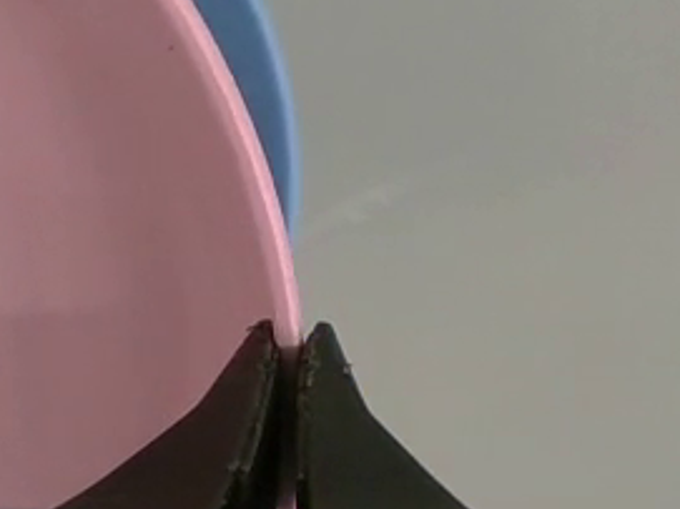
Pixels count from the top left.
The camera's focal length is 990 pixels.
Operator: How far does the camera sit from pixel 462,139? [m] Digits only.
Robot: 0.399
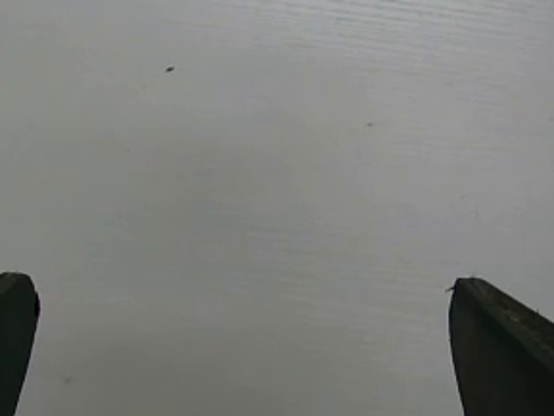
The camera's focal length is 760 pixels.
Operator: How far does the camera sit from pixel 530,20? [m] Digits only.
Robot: 0.395
